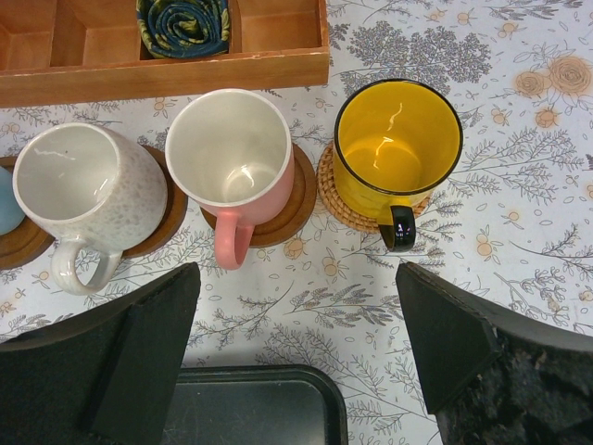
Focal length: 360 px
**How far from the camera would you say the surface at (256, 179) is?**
33.5 centimetres

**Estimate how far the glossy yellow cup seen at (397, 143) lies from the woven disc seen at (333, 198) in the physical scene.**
7.8 centimetres

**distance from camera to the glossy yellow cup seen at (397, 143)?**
32.9 centimetres

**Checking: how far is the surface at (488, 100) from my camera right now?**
35.4 centimetres

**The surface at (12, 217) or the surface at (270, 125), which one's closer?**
The surface at (270, 125)

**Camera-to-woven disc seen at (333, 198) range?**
33.2 centimetres

